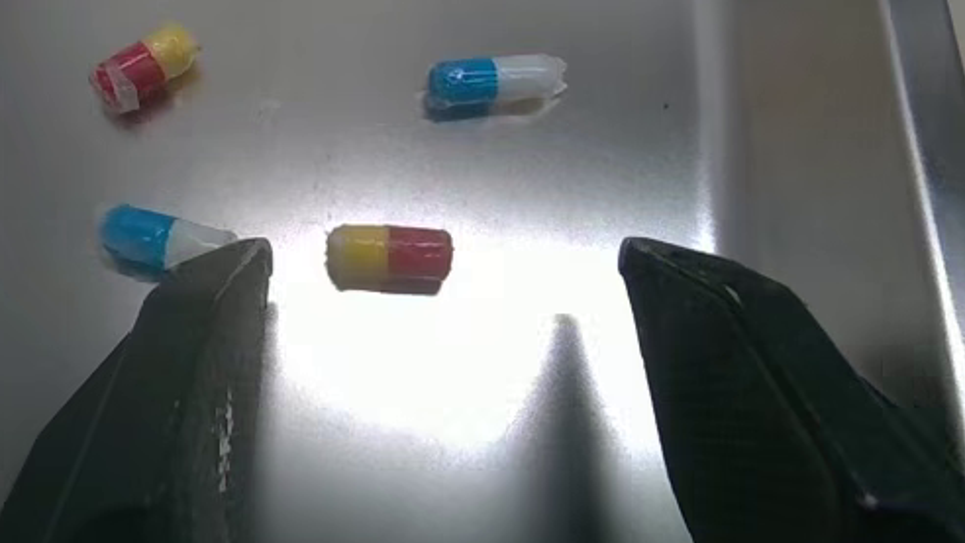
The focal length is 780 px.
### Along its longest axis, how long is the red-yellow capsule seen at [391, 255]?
0.7 inches

